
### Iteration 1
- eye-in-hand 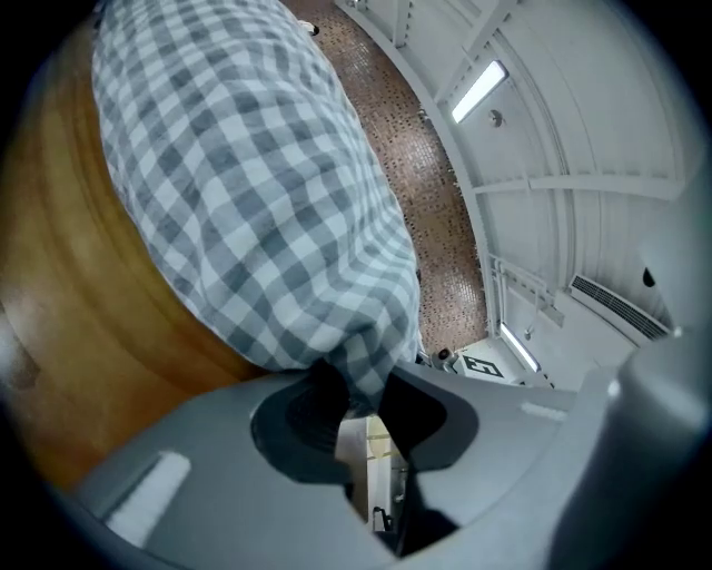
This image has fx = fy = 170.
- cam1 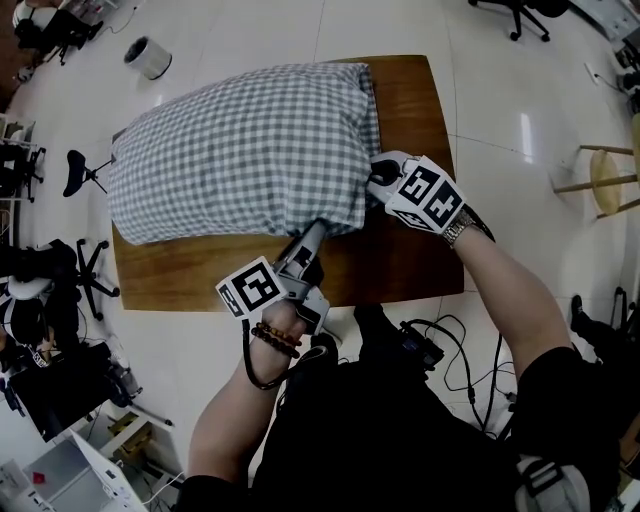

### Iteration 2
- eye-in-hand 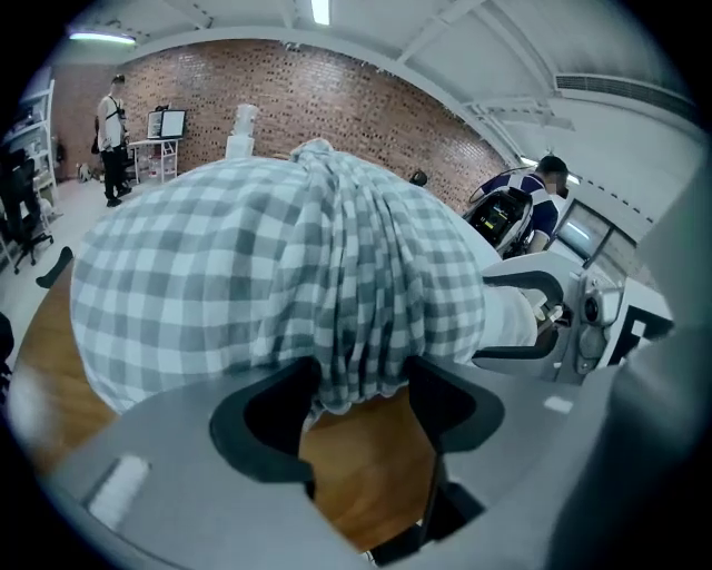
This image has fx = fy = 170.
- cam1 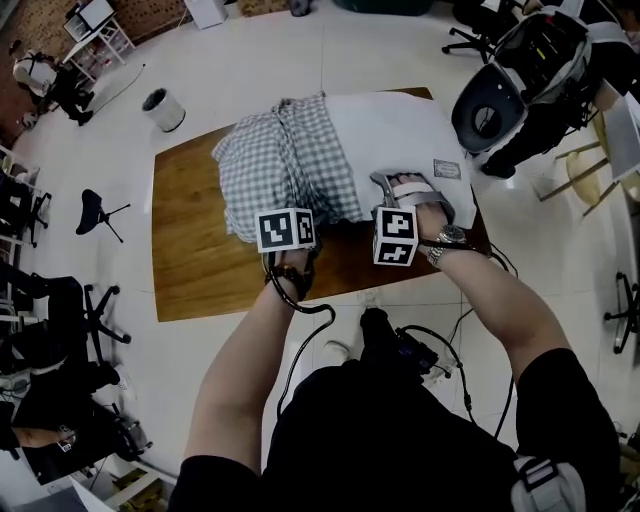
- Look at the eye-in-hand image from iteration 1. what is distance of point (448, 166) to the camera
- 2.42 m
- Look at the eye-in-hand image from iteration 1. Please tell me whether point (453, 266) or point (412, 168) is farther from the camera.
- Point (453, 266)
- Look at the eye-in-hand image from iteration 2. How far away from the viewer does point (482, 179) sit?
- 3.04 m
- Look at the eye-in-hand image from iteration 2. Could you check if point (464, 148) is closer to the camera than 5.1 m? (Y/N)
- Y
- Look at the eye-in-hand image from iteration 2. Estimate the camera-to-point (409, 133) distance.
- 2.28 m
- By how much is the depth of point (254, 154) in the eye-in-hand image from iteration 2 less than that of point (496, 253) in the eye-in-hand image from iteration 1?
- 0.95 m
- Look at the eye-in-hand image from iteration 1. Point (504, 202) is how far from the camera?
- 2.17 m
